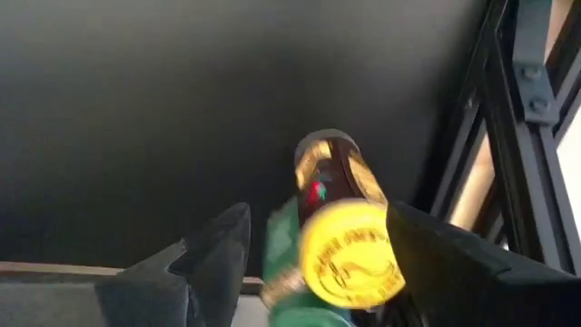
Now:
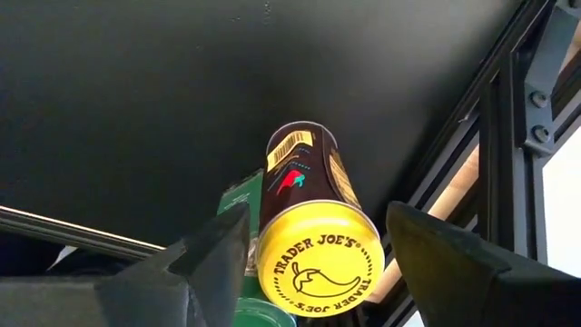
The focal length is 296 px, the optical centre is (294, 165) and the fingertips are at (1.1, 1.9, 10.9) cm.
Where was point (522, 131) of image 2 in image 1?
[519, 107]
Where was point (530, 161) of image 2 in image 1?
[538, 134]
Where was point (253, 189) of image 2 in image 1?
[292, 211]
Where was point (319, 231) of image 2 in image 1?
[347, 229]
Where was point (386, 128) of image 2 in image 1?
[398, 128]
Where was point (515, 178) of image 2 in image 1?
[524, 158]
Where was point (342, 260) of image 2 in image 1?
[373, 254]
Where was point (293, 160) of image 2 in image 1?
[316, 168]
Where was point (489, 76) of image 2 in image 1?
[481, 62]
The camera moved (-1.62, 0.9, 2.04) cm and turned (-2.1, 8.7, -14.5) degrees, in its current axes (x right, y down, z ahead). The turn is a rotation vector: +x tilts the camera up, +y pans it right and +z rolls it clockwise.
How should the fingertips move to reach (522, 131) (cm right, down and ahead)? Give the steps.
Match in image 1: (519, 107)
Lens distortion: small
Without the rotation = (519, 107) rotated by (2.1, -8.7, 14.5) degrees = (464, 150)
Shift in x = 464 - 522 = -58 px
Pixels from centre = 464 - 294 = 170 px
Depth = (focal length · move right - pixels from centre · move ahead) / shift = (296 · (-1.62) - 170 · 2.04) / (-58) = (-479.52 - 346.8) / (-58) = -826.32 / (-58) = 14.2 cm
Right of the camera ≈ 11.1 cm
Down from the camera ≈ -1.7 cm
From the fingertips = (right, down, depth) - fingertips = (11.1, -1.7, 14.2) - (1.1, 1.9, 10.9) = (10.0, -3.6, 3.3) cm
Between the fingers? no
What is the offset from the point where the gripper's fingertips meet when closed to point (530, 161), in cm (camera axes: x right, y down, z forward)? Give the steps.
Match in image 1: (538, 134)
Lens distortion: small
Without the rotation = (538, 134) rotated by (2.1, -8.7, 14.5) degrees = (472, 177)
Shift in x = 472 - 530 = -58 px
Pixels from centre = 472 - 294 = 178 px
Depth = (focal length · move right - pixels from centre · move ahead) / shift = (296 · (-1.62) - 178 · 2.04) / (-58) = (-479.52 - 363.12) / (-58) = -842.64 / (-58) = 14.5 cm
Right of the camera ≈ 11.8 cm
Down from the camera ≈ -0.2 cm
From the fingertips = (right, down, depth) - fingertips = (11.8, -0.2, 14.5) - (1.1, 1.9, 10.9) = (10.7, -2.1, 3.6) cm
Between the fingers? no
